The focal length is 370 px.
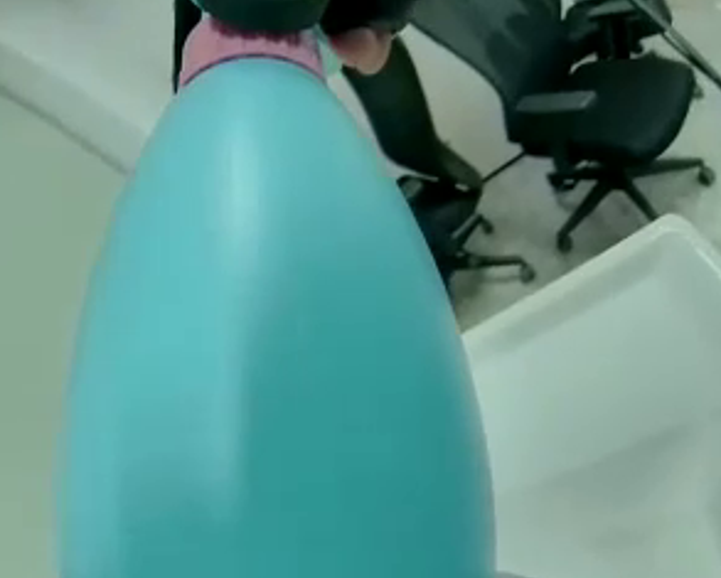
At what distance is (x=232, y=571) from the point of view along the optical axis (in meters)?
0.04

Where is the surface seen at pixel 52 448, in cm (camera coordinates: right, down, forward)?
(-77.5, 37.2, 67.5)

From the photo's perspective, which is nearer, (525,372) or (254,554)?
(254,554)

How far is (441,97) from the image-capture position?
2023 millimetres

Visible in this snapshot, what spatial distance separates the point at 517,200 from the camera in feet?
6.21

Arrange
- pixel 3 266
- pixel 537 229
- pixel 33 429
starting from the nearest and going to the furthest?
pixel 33 429
pixel 3 266
pixel 537 229

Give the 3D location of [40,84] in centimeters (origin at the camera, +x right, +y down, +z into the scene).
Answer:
(-131.0, -102.0, 126.2)

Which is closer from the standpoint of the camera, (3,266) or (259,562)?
(259,562)

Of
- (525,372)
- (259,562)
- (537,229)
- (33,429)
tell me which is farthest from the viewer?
(537,229)

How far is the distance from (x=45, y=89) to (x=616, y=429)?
7.034 feet

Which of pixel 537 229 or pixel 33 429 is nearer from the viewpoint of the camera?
pixel 33 429

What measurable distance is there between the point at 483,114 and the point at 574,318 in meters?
1.97

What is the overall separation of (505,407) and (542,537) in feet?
0.51

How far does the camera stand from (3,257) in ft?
2.79

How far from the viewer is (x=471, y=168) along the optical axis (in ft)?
4.82

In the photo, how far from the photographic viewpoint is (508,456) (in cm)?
40.0

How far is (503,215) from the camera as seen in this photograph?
1892mm

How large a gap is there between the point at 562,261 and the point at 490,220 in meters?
0.52

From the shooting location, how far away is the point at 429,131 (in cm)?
133.6

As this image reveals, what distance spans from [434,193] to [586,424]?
1197 mm

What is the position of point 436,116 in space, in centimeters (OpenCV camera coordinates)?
(42.7, -93.6, 208.6)

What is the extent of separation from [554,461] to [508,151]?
2168 mm

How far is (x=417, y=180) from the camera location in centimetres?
119.3
